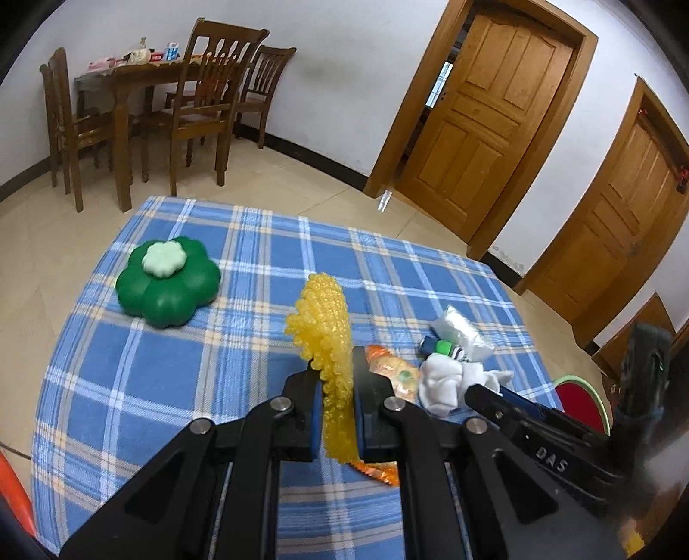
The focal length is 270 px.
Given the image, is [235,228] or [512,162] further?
[512,162]

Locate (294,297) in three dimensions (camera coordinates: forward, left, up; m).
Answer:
(0.241, 0.043, -0.011)

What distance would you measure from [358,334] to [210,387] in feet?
0.437

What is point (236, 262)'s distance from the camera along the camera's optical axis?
247 mm

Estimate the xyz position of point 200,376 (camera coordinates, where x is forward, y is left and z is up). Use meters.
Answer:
(0.160, 0.100, -0.065)

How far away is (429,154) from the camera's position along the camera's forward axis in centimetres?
184.0

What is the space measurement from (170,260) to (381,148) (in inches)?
70.38

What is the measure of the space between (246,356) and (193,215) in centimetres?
19.5

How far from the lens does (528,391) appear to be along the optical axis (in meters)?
0.245

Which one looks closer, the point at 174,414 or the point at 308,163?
the point at 174,414

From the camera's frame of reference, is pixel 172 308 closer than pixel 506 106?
Yes

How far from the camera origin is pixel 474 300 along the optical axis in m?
0.339

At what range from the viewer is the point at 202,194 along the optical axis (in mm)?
1260

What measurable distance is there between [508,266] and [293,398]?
1957mm

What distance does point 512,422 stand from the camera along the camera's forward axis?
120mm

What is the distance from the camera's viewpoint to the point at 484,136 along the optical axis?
4.891 ft

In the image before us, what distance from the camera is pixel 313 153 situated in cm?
188.5

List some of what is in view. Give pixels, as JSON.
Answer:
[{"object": "desk", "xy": [107, 388]}, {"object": "yellow foam net", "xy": [326, 331]}]
